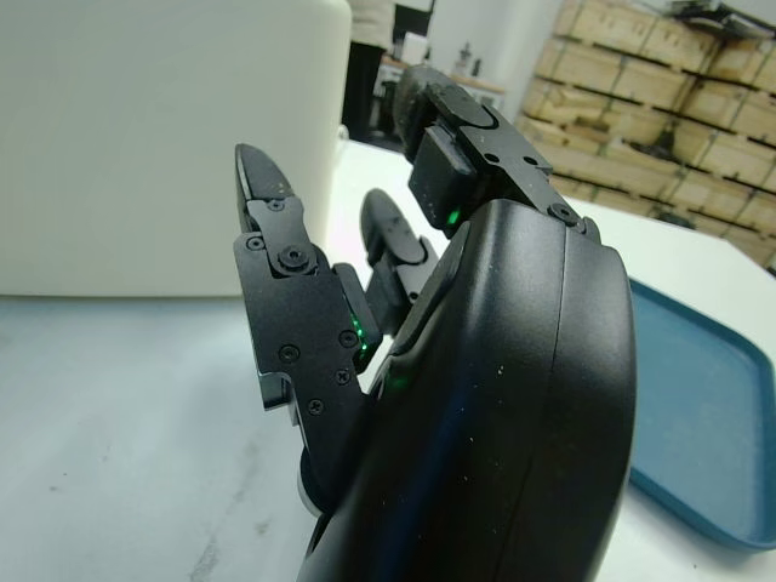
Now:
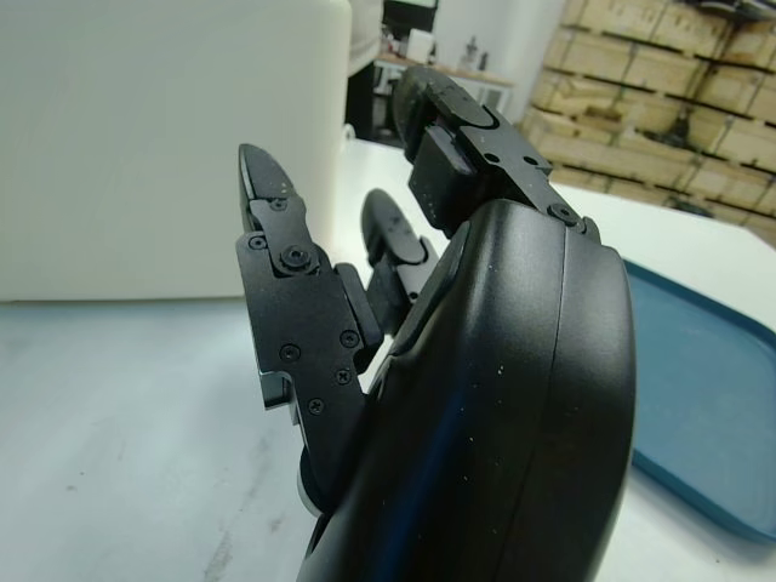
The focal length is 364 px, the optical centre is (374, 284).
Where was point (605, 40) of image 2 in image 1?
[596, 51]
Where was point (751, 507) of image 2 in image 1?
[727, 513]
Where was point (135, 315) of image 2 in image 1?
[121, 313]
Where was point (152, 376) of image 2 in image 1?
[138, 376]
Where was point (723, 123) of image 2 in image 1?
[707, 136]
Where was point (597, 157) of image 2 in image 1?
[584, 166]
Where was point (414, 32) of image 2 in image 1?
[408, 35]
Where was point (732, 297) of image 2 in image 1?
[712, 308]
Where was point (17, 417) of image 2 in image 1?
out of view
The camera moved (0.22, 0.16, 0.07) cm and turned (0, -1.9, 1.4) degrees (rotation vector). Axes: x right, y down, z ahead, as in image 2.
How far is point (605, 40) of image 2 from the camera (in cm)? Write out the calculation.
In image 1: (596, 51)
Lens distortion: small
Without the rotation = (596, 51) rotated by (0, 1.9, -1.4) degrees = (607, 41)
Shift in x = 607 - 605 = 2 px, too small to triangulate
Depth by eye ~ 71.8 cm
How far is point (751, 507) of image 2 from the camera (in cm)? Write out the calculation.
In image 1: (727, 513)
Lens distortion: too large to triangulate
Depth by eye ~ 14.3 cm
